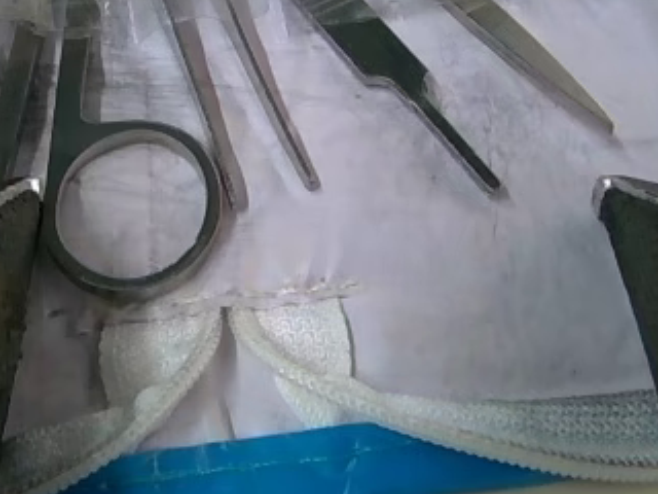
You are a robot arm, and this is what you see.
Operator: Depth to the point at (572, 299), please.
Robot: 0.104 meters
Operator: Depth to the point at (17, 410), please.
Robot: 0.091 meters
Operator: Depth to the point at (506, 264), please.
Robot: 0.106 meters
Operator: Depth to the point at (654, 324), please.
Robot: 0.091 meters
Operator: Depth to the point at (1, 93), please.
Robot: 0.113 meters
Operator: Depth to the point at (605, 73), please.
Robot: 0.125 meters
